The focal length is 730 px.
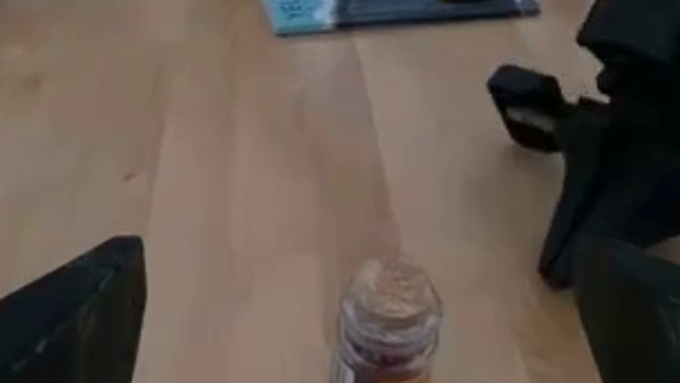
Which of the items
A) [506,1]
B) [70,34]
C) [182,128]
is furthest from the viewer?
[506,1]

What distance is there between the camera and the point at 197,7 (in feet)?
1.822

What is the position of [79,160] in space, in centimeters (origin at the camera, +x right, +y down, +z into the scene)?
(-14.8, -1.8, 40.4)

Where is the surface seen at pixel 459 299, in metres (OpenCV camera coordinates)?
(0.055, 0.049, 0.342)

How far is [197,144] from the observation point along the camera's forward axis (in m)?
0.421

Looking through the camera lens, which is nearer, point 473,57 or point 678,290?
point 678,290

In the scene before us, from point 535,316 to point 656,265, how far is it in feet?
0.817

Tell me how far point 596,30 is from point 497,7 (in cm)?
24.9

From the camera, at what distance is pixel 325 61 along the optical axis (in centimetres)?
50.1

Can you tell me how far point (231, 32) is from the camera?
1.736ft

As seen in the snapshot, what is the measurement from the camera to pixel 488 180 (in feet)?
1.351

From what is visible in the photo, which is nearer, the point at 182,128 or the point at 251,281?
the point at 251,281

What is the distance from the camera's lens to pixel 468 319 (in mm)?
333

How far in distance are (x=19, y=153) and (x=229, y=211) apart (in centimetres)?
13.2

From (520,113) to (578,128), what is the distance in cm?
5.4

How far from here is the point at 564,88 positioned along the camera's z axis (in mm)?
492

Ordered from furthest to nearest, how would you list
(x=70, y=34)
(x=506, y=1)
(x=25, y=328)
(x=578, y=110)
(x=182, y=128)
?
(x=506, y=1) > (x=70, y=34) > (x=182, y=128) > (x=578, y=110) > (x=25, y=328)

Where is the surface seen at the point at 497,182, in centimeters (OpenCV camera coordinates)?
(8.7, -0.6, 41.0)

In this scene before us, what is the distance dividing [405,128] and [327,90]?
0.062 metres

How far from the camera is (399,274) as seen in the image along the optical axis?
0.886 feet

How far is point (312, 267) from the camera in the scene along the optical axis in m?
0.351

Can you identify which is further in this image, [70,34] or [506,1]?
[506,1]

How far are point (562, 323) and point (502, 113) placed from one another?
13.7 cm
